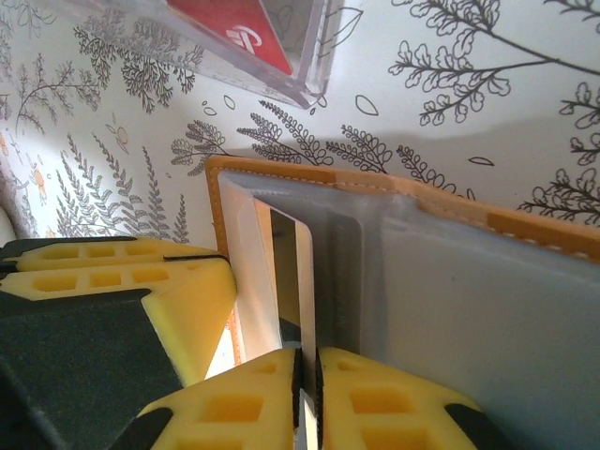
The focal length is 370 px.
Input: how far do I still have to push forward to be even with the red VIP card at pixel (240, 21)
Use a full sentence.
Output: The gripper's remaining advance to be level with the red VIP card at pixel (240, 21) is 0.021 m.
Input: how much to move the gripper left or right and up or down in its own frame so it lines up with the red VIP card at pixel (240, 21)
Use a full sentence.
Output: To line the gripper up with the red VIP card at pixel (240, 21) in its own frame, it should move 0.015 m left and 0.078 m up.
